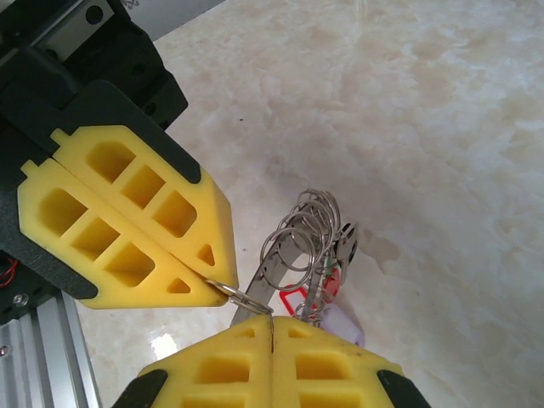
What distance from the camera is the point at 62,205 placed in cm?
9.2

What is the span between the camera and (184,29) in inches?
22.44

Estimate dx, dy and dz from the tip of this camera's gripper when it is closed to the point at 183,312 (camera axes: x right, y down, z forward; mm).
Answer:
(-84, 63, 219)

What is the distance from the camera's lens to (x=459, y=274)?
277 millimetres

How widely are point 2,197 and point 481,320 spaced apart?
0.993ft

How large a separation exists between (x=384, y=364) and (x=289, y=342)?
0.02m

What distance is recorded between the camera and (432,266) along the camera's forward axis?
28.5 centimetres

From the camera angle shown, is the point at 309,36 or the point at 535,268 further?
the point at 309,36

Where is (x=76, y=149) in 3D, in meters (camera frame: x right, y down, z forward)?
(-0.053, -0.016, 0.090)

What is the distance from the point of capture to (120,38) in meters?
0.12

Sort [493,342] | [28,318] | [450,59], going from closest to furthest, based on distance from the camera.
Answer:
1. [493,342]
2. [28,318]
3. [450,59]

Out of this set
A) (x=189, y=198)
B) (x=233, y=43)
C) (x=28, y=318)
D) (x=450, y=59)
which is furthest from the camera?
(x=233, y=43)

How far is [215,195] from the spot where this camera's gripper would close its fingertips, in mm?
43

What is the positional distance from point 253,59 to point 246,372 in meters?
0.48

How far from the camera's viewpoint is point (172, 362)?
6.7cm

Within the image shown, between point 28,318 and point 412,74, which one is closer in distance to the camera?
point 28,318

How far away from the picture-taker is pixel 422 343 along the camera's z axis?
25.8 centimetres

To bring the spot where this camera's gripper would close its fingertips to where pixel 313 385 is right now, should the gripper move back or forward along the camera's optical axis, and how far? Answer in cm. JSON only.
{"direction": "back", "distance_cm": 3.4}

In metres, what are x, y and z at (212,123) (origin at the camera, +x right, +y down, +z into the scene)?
(-0.077, -0.109, 0.434)

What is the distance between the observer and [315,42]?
0.47 metres

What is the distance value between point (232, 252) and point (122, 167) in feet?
0.14

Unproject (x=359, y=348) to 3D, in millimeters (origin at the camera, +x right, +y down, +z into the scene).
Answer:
(19, 30, 72)

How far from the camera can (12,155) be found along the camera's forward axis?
88 mm

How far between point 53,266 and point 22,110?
4.2 cm

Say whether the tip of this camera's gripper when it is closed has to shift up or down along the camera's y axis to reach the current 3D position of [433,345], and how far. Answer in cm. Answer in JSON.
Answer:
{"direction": "down", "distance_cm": 7.1}

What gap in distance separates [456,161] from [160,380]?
34.7 cm
